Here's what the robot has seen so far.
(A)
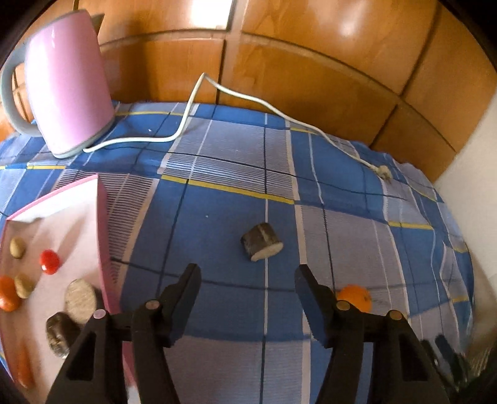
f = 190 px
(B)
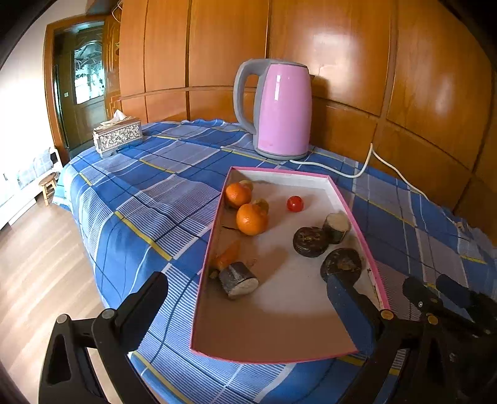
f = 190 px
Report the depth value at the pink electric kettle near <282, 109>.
approx. 0.366 m
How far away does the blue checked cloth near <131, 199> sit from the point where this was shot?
approx. 0.300 m
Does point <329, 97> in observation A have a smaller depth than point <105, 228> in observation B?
no
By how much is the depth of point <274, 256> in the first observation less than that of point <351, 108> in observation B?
0.246 m
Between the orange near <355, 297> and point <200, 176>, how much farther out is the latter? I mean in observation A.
approx. 0.077 m
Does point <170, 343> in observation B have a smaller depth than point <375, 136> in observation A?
yes
